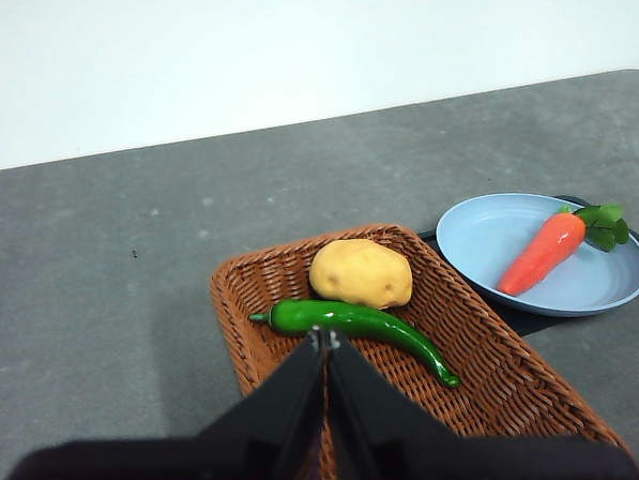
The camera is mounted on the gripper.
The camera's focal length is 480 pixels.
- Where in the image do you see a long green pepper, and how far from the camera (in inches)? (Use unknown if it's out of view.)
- (360, 326), 15.5 in
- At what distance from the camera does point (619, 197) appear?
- 24.1 in
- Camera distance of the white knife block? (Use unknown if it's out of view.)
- unknown
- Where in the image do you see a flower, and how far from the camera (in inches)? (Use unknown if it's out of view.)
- unknown
